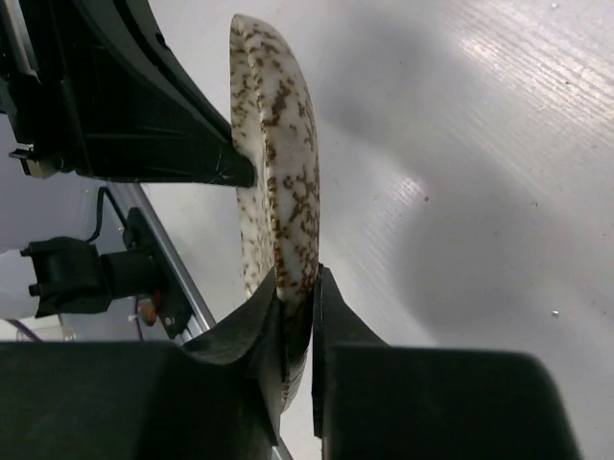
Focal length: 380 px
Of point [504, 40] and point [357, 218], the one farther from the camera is point [357, 218].
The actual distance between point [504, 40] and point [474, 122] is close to 46 millimetres.
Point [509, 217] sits 216 millimetres from the camera.
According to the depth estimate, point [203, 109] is 187 millimetres from the camera.
